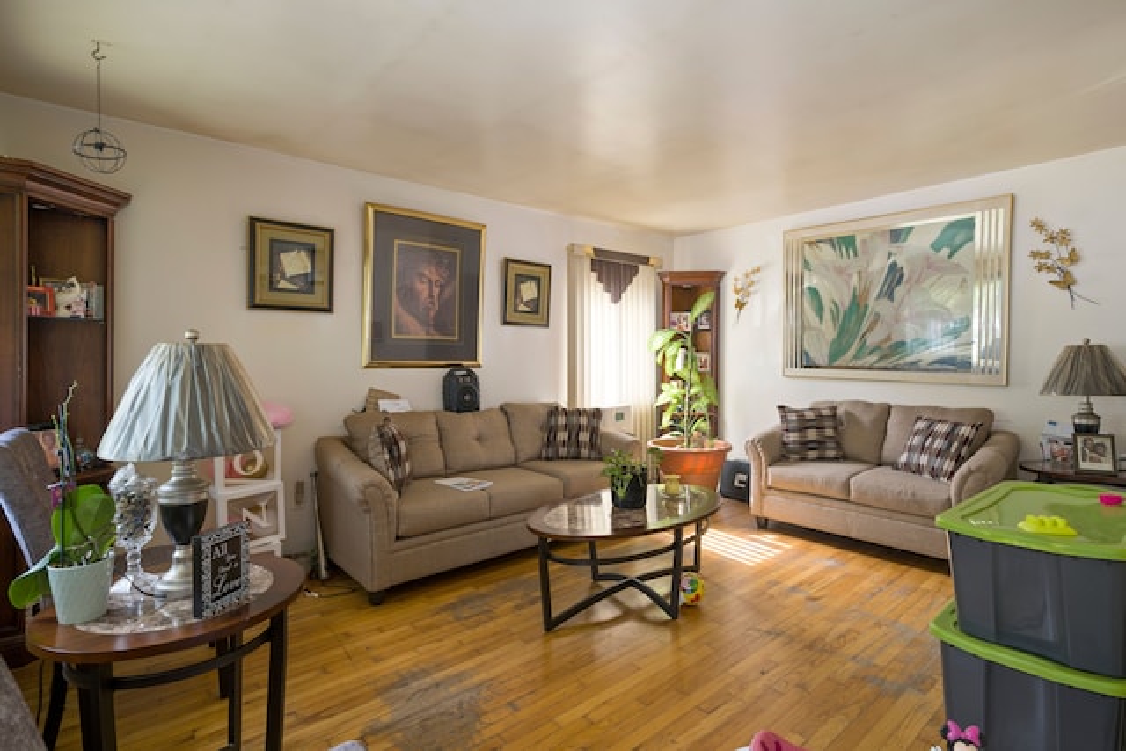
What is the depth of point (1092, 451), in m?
3.314
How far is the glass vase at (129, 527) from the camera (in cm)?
156.7
